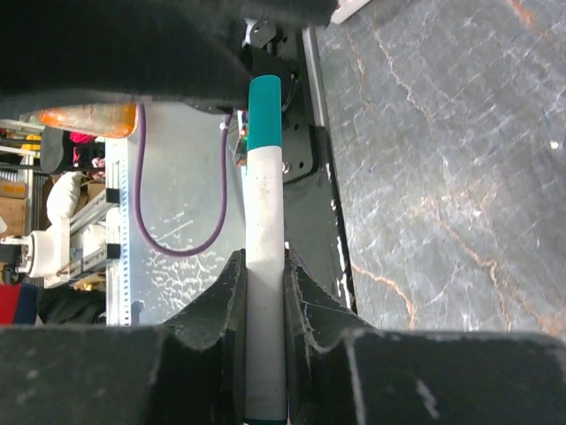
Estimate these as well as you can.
How far off is the spot at (164, 235) from whoever took this picture? A rough figure will do.
around 578 mm
need distance the spot at (286, 212) to the pen located at (265, 221)
A rough figure will do.
around 265 mm
How far is the spot at (562, 189) located from the spot at (492, 288)? A rough figure will do.
around 72 mm
Depth reading at the pen located at (265, 221)? A rough figure will do.
around 123 mm
Is the spot at (492, 288) less than 100 mm away from where the picture was taken?
no
Can you tell how far the spot at (529, 45) is from the camera? A rough figure will do.
around 244 mm
Identify the one closer to the camera: the spot at (562, 189) or the spot at (286, 212).
the spot at (562, 189)
Given the spot at (546, 298) and the spot at (90, 376), return the one closer to the camera.
the spot at (90, 376)
